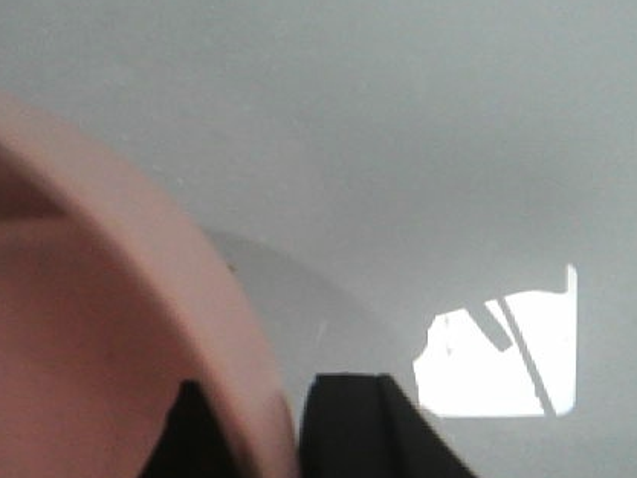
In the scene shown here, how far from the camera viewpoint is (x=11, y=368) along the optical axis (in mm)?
146

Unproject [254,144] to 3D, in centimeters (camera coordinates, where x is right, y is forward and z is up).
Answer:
(-1.5, 17.3, 2.2)

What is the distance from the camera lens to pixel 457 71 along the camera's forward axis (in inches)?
6.67

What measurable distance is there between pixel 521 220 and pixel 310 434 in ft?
0.305

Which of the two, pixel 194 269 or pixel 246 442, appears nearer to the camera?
pixel 246 442

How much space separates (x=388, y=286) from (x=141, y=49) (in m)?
0.079

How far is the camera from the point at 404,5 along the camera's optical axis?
168mm

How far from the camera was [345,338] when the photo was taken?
18.0 centimetres

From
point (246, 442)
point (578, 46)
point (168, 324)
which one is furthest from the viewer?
point (578, 46)

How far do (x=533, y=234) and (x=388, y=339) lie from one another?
0.041m

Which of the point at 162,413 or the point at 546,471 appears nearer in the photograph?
the point at 162,413

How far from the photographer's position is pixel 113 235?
0.470ft

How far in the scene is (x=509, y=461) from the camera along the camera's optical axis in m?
0.184

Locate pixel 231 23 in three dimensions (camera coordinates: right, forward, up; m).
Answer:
(-0.020, 0.169, 0.049)

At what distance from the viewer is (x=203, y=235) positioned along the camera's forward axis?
0.174 meters

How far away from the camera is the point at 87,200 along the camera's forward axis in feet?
0.474

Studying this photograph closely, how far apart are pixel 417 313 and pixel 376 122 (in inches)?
1.80

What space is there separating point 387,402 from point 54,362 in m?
0.073

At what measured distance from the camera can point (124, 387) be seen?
0.478 ft

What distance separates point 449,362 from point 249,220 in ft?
0.190

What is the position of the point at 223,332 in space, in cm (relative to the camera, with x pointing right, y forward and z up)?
(-2.0, 15.9, -2.0)

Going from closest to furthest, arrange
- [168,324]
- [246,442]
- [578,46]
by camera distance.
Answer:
[246,442] < [168,324] < [578,46]
